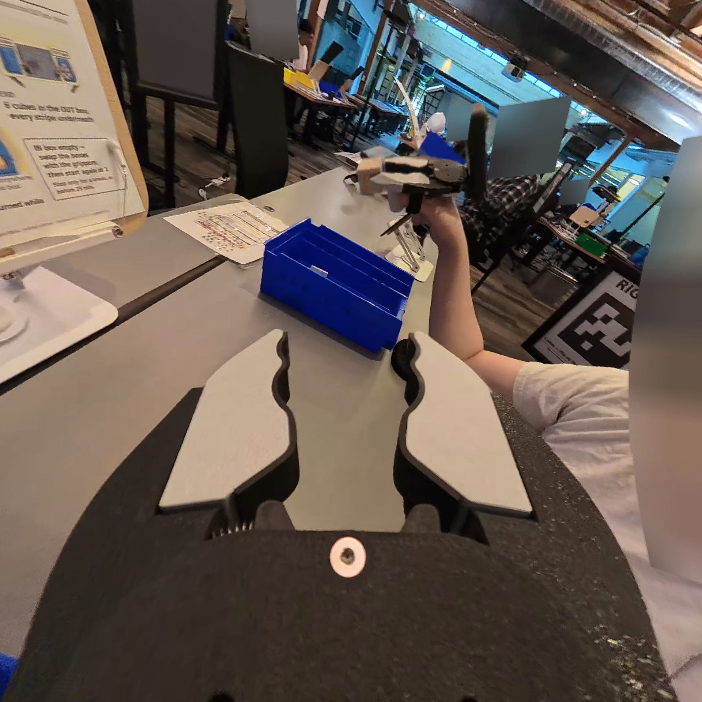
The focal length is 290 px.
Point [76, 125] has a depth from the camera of 28.2 centimeters.
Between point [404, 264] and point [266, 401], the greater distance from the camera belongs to point [404, 264].
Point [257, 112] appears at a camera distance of 112.0 centimeters.
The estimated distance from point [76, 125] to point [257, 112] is 109.1 centimeters.
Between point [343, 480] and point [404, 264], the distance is 85.8 centimeters.
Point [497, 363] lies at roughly 50.0 centimeters from the camera.
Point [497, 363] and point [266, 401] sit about 49.6 centimeters from each other.
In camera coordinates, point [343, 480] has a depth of 38.2 centimeters.
